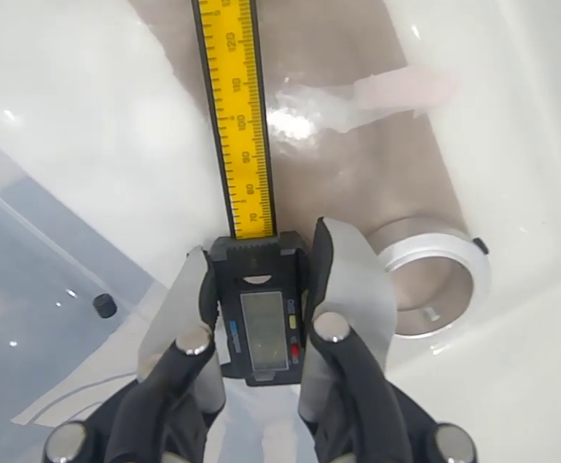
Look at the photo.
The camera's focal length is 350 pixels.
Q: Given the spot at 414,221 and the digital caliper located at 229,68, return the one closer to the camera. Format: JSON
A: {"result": "digital caliper located at 229,68"}
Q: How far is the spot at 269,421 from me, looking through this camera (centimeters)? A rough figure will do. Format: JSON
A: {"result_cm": 18}
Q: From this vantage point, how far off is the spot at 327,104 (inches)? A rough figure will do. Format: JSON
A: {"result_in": 4}
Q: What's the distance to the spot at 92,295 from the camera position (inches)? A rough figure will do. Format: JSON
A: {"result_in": 5}
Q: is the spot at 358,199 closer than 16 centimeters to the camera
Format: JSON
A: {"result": true}
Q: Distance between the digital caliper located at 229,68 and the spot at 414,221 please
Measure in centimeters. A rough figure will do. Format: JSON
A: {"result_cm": 8}
